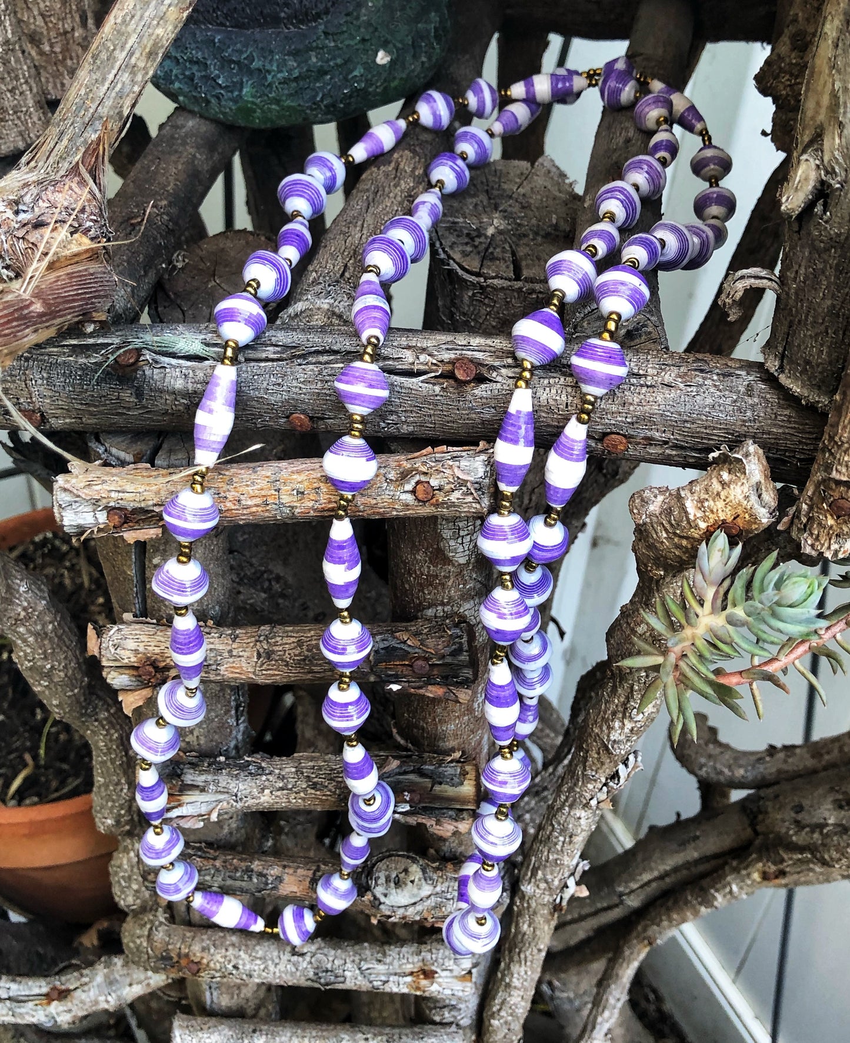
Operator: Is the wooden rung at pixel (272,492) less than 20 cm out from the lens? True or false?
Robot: false
